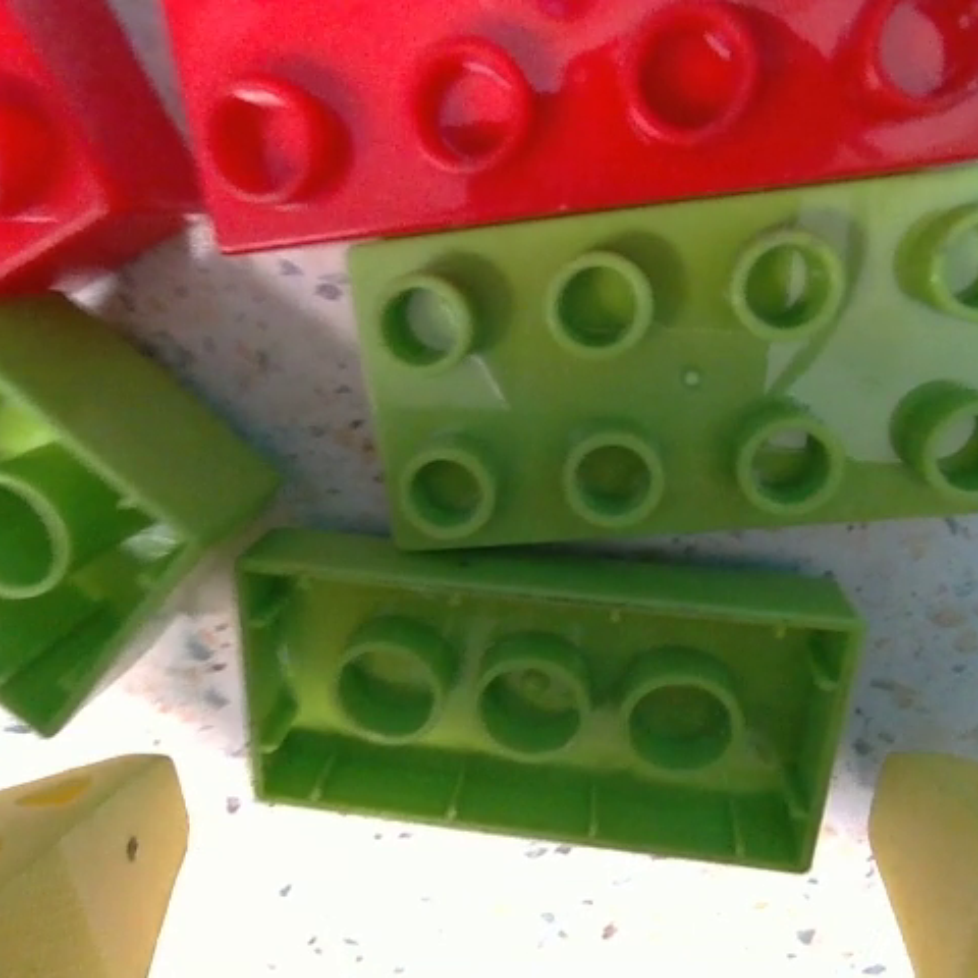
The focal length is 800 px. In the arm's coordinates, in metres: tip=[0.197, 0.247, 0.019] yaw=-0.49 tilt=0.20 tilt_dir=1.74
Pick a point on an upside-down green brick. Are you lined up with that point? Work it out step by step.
Upside-down green brick: at (542, 693)
Spot straight below the gripper: (526, 793)
Offset right in the picture ~ 0.001 m
Offset up in the picture ~ 0.012 m
Picture right, in the arm's axes = (cos(yaw), sin(yaw)) = (cos(-0.49), sin(-0.49)) = (0.882, -0.471)
Picture up, in the arm's axes = (-sin(yaw), cos(yaw)) = (0.471, 0.882)
Move = offset right * picture right + offset up * picture up = 0.001 * (0.882, -0.471) + 0.012 * (0.471, 0.882) = (0.007, 0.010) m
Goal = tip + move = (0.197, 0.247) + (0.007, 0.010) = (0.204, 0.257) m
Distance to move = sqrt(0.007**2 + 0.010**2) = 0.012 m
Lined up (within 0.02 m)? 0.012 < 0.02, so yes
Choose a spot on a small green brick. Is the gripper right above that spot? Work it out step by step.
Small green brick: at (43, 512)
Spot straight below the gripper: (526, 793)
Offset right in the picture ~ -0.047 m
Offset up in the picture ~ 0.036 m
Picture right, in the arm's axes = (cos(yaw), sin(yaw)) = (cos(-0.49), sin(-0.49)) = (0.882, -0.471)
Picture up, in the arm's axes = (-sin(yaw), cos(yaw)) = (0.471, 0.882)
Move = offset right * picture right + offset up * picture up = -0.047 * (0.882, -0.471) + 0.036 * (0.471, 0.882) = (-0.024, 0.054) m
Goal = tip + move = (0.197, 0.247) + (-0.024, 0.054) = (0.173, 0.301) m
Distance to move = sqrt((-0.024)**2 + 0.054**2) = 0.059 m
Lined up (within 0.02 m)? 0.059 >= 0.02, so no
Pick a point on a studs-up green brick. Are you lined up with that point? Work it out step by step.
Studs-up green brick: at (703, 375)
Spot straight below the gripper: (526, 793)
Offset right in the picture ~ 0.017 m
Offset up in the picture ~ 0.049 m
Picture right, in the arm's axes = (cos(yaw), sin(yaw)) = (cos(-0.49), sin(-0.49)) = (0.882, -0.471)
Picture up, in the arm's axes = (-sin(yaw), cos(yaw)) = (0.471, 0.882)
Move = offset right * picture right + offset up * picture up = 0.017 * (0.882, -0.471) + 0.049 * (0.471, 0.882) = (0.038, 0.035) m
Goal = tip + move = (0.197, 0.247) + (0.038, 0.035) = (0.235, 0.282) m
Distance to move = sqrt(0.038**2 + 0.035**2) = 0.052 m
Lined up (within 0.02 m)? 0.052 >= 0.02, so no
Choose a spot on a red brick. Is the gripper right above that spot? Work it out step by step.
Red brick: at (591, 102)
Spot straight below the gripper: (526, 793)
Offset right in the picture ~ 0.007 m
Offset up in the picture ~ 0.072 m
Picture right, in the arm's axes = (cos(yaw), sin(yaw)) = (cos(-0.49), sin(-0.49)) = (0.882, -0.471)
Picture up, in the arm's axes = (-sin(yaw), cos(yaw)) = (0.471, 0.882)
Move = offset right * picture right + offset up * picture up = 0.007 * (0.882, -0.471) + 0.072 * (0.471, 0.882) = (0.040, 0.060) m
Goal = tip + move = (0.197, 0.247) + (0.040, 0.060) = (0.237, 0.307) m
Distance to move = sqrt(0.040**2 + 0.060**2) = 0.072 m
Lined up (within 0.02 m)? 0.072 >= 0.02, so no
